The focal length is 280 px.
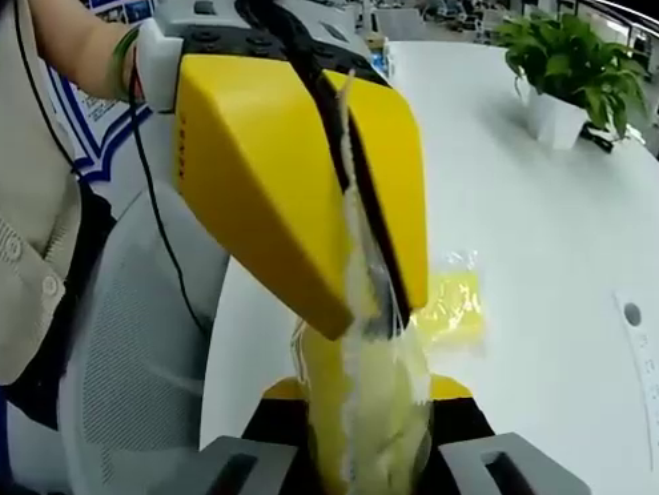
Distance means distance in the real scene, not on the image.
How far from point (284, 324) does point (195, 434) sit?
205 mm

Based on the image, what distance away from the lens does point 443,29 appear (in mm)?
3965

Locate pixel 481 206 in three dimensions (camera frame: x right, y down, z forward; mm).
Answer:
(237, -65, 394)

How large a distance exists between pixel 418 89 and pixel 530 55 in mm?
393

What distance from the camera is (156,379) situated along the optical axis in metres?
0.267

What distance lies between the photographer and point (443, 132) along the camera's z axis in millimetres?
547

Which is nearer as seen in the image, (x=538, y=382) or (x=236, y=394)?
(x=538, y=382)

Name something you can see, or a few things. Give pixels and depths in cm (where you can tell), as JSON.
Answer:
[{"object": "white table", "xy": [566, 241], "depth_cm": 31.9}, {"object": "clear plastic bag", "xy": [373, 434]}]

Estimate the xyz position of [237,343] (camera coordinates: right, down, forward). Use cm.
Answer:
(-11.9, 12.0, 32.9)

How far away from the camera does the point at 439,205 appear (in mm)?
410

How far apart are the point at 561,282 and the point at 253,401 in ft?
1.380

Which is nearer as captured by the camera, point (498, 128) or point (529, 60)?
point (529, 60)

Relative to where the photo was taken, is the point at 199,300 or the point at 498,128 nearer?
the point at 199,300

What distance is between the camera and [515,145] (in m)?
0.484

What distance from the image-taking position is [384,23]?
82.74 inches

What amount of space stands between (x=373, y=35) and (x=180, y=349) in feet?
4.412

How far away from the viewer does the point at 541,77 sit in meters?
0.369

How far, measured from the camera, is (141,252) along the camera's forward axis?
30.0 cm
